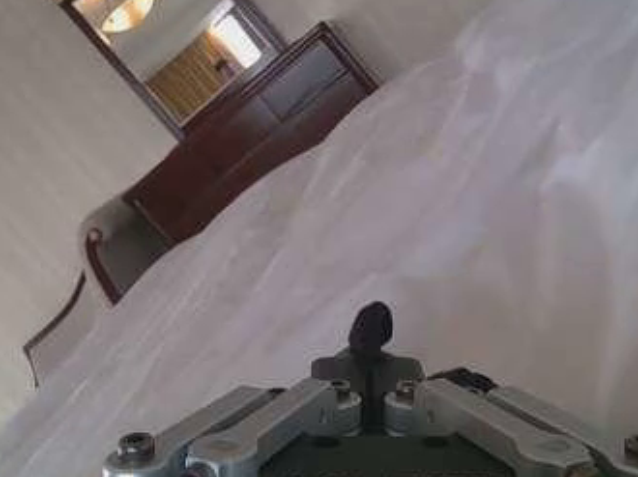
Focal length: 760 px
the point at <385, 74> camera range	3.5 meters
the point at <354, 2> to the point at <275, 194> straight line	2.4 meters
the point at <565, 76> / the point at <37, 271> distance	3.8 meters
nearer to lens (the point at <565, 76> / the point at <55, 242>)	the point at <565, 76>
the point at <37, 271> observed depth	3.9 meters
